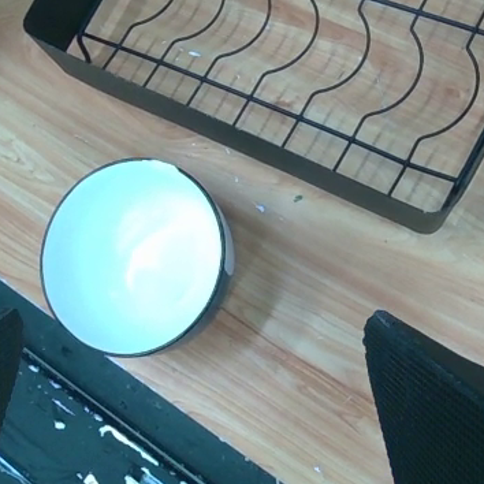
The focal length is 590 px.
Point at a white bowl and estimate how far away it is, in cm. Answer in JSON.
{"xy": [137, 241], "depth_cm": 37.0}
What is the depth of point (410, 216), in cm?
31.8
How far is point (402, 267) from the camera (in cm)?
35.7
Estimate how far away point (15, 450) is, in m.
0.397
